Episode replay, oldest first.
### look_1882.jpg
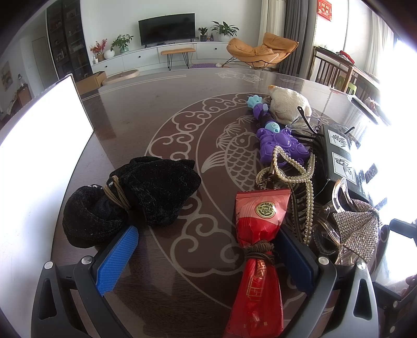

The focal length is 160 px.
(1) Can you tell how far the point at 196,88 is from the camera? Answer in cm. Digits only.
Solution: 26.6
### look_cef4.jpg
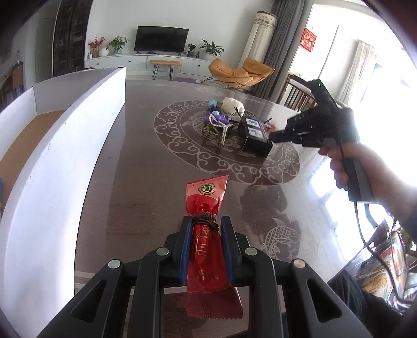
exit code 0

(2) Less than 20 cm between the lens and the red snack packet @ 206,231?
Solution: yes
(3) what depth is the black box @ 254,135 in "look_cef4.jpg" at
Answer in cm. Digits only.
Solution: 30.2
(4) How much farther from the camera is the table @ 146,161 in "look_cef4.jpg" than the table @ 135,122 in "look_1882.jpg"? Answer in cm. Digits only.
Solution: 3.1
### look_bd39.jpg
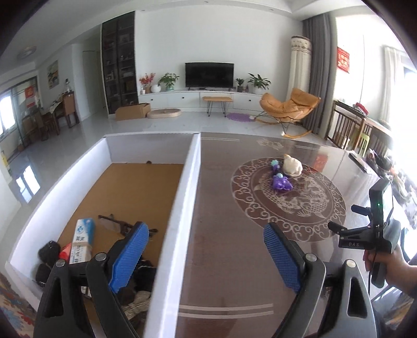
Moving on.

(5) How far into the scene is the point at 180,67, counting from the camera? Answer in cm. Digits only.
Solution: 238.3
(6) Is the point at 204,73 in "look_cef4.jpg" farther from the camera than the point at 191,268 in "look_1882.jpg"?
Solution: yes
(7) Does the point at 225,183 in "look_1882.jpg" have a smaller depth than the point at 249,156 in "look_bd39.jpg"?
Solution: yes
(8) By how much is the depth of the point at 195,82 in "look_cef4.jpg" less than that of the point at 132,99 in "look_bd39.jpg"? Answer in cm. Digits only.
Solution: 59.4
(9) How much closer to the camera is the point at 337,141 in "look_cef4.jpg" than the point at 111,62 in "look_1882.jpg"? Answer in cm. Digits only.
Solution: 157.1
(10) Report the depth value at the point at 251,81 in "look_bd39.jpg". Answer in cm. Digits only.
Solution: 242.1
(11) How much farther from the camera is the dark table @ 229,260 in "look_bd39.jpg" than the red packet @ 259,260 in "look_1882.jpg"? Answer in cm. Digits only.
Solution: 16.9
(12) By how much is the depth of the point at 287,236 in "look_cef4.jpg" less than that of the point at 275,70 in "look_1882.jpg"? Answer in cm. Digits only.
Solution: 175.5
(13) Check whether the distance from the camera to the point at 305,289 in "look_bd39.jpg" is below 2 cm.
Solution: no
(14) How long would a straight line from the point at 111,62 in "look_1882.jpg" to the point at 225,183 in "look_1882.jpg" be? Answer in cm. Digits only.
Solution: 293.4
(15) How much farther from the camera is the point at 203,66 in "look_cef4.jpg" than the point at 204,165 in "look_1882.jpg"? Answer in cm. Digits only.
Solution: 208.9
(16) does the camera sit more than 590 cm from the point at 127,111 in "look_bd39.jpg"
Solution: no
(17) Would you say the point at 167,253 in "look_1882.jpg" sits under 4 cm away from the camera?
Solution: no
